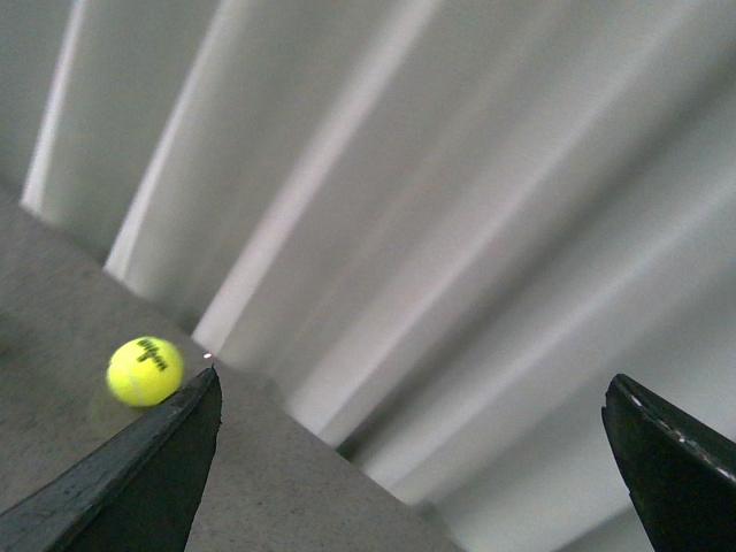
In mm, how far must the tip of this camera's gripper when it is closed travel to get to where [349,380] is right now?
455

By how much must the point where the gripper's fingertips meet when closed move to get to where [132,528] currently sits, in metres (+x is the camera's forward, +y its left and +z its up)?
(-0.030, 0.045, -0.016)

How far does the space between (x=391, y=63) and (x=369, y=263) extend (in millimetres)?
218

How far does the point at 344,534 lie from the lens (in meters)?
0.514

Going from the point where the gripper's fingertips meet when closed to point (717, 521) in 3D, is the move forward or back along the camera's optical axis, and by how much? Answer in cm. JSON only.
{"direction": "back", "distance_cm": 2.9}

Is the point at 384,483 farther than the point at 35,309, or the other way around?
the point at 384,483

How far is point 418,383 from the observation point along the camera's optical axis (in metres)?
0.555

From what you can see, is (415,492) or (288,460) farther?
(415,492)

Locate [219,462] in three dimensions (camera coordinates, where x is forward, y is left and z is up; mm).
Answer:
(491, 161, -196)

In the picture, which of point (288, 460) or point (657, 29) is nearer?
point (657, 29)

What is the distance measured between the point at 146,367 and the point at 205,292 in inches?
6.80

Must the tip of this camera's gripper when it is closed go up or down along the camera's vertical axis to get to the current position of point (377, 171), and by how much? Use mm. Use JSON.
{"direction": "up", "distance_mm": 134}

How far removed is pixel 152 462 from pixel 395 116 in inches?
15.99

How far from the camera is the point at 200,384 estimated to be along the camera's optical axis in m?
0.093

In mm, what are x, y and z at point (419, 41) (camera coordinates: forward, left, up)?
(396, -44, 209)

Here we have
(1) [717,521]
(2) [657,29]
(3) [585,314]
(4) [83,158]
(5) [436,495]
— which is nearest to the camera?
(1) [717,521]

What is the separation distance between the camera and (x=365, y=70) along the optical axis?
415 mm

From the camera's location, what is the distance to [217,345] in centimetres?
58.0

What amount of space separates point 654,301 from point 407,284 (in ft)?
0.780

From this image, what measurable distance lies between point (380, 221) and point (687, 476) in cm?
44.6

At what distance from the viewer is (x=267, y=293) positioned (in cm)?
53.4

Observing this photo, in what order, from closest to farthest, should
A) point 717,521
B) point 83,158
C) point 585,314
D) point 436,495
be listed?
point 717,521 < point 585,314 < point 83,158 < point 436,495

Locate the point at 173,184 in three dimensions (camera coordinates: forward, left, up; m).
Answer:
(0.510, 0.219, 0.109)

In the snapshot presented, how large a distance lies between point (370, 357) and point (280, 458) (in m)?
0.166

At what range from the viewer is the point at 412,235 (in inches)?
19.54

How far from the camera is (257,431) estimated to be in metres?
0.553

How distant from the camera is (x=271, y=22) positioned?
1.420ft
